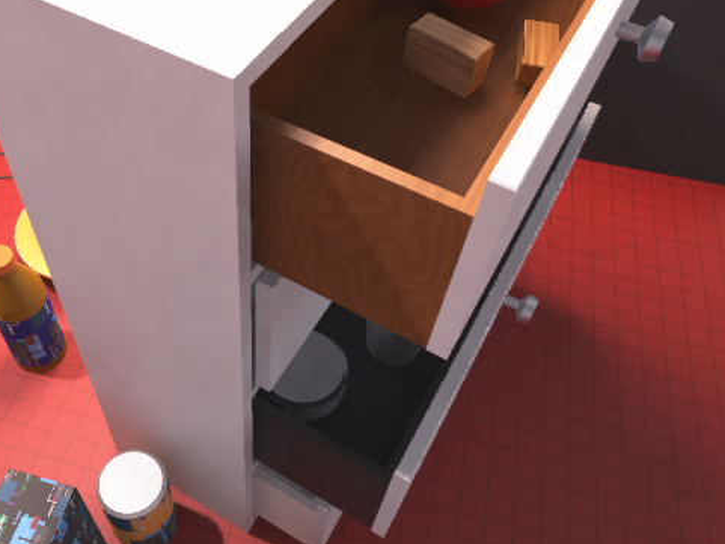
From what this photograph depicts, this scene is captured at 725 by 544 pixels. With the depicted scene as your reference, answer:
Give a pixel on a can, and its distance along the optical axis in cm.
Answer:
(311, 380), 65.4 cm

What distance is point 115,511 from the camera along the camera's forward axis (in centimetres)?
63.0

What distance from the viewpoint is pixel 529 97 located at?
1.178 ft

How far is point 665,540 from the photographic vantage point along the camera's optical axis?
0.814m

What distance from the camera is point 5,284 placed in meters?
0.711

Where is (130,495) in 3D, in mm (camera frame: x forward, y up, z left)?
(640, -205, 212)

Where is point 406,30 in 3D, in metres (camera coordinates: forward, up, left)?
(0.558, 0.184, -0.032)

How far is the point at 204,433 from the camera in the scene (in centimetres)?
59.9

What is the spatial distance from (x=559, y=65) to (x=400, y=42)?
23.5cm

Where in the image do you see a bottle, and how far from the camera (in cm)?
[23, 312], 73.4 cm

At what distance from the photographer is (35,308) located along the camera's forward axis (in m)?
0.745

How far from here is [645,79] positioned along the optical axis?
40.82 inches

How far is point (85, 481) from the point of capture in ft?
2.497
